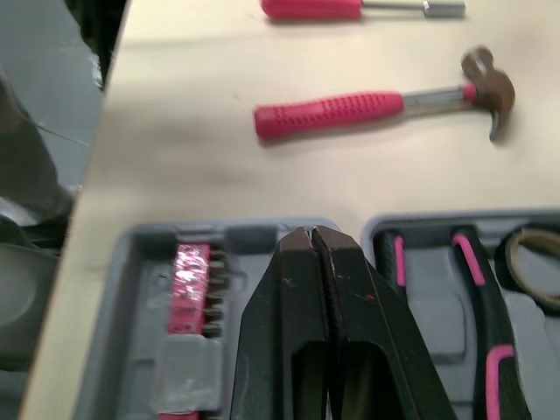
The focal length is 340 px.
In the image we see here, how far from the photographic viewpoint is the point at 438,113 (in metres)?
0.234

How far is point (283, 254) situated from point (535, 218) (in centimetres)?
16.9

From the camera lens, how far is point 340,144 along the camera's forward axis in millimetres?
225

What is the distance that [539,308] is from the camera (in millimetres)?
162

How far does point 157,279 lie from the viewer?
0.594ft

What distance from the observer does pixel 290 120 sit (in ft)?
0.746

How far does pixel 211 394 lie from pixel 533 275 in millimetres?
164

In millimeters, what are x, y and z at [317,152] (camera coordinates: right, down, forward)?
(24, -38, 223)

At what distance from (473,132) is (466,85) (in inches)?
1.67

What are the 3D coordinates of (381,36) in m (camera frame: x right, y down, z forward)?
(0.082, -0.143, 0.278)

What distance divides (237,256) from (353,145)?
0.106 metres

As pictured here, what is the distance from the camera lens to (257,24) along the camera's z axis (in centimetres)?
29.7

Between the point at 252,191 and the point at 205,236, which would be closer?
the point at 205,236

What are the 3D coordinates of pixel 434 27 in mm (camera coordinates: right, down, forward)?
(127, -151, 279)

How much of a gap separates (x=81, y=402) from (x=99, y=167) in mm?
148

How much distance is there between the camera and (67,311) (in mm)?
183

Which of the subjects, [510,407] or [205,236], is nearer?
[510,407]

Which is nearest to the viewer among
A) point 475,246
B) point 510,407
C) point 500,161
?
point 510,407

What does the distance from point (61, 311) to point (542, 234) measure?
0.849 ft

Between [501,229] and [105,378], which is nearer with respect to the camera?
[105,378]

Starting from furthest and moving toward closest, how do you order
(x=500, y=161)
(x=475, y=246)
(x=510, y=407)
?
(x=500, y=161) → (x=475, y=246) → (x=510, y=407)

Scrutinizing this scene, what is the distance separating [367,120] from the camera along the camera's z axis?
233 millimetres

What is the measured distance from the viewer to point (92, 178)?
0.753ft
